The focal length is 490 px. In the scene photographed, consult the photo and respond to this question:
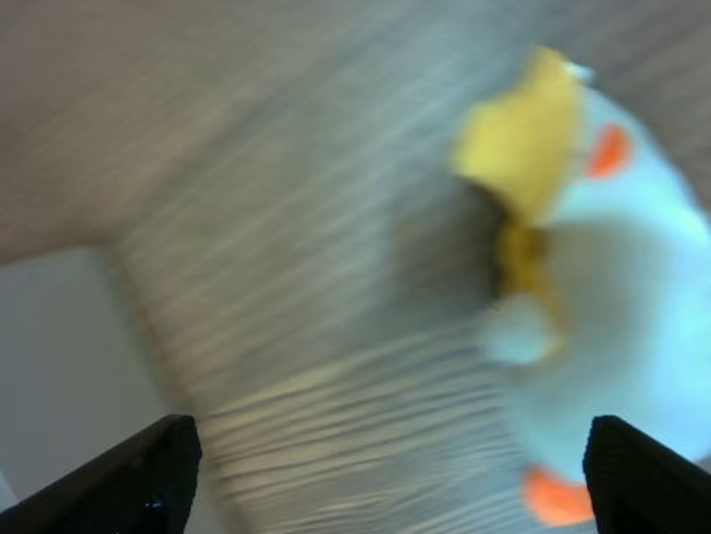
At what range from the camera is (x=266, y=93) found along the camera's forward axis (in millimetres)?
206

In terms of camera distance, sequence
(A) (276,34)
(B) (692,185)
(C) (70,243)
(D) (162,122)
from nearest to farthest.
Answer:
(B) (692,185)
(A) (276,34)
(D) (162,122)
(C) (70,243)

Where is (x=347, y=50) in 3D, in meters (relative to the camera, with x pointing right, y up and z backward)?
(-0.003, 0.085, -0.194)

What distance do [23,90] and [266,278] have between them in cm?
14.3

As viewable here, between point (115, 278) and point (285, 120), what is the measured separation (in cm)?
11.6

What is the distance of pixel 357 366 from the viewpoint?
0.733 feet

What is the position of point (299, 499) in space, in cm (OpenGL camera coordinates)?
(-2.8, -11.7, -24.8)

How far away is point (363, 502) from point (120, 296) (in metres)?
0.15

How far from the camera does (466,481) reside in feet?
0.73

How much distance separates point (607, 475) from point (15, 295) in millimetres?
211

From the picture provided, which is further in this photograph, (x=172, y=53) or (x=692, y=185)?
(x=172, y=53)

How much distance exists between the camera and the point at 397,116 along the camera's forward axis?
0.638ft

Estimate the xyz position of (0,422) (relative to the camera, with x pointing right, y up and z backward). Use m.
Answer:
(-0.123, -0.054, -0.177)

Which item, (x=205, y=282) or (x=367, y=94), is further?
(x=205, y=282)

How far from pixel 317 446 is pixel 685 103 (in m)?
0.21

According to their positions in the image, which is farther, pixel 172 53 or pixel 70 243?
pixel 70 243

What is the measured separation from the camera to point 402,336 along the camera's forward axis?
215 mm

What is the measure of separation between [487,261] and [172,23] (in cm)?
16.5

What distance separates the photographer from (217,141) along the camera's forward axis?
0.22 m

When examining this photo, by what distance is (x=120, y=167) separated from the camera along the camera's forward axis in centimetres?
23.1

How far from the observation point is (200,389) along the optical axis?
247 millimetres

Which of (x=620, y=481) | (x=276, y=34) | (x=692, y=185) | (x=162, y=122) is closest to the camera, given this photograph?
(x=620, y=481)

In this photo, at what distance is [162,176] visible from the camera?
0.23m
